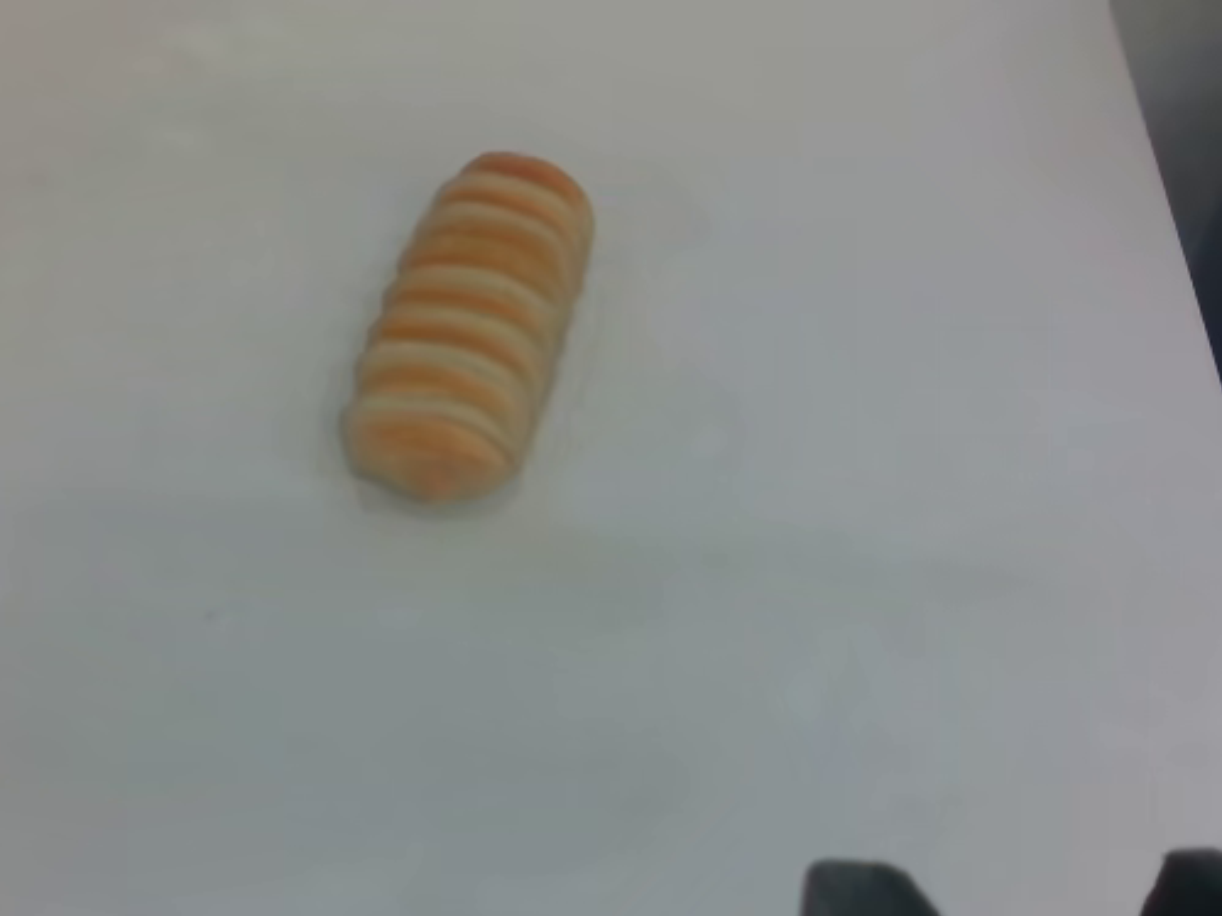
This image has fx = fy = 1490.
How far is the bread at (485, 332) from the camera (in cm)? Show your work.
Real size ≈ 6.3 cm
Endpoints: (385, 295), (557, 359)
Apparent size = √((557 - 385)² + (359 - 295)²) = 184 px
Depth = focal length × real size / apparent size = 1490 × 6.3 / 184 = 51.0 cm
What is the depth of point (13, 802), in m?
0.441
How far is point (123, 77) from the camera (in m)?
0.590
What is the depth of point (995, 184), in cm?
58.8
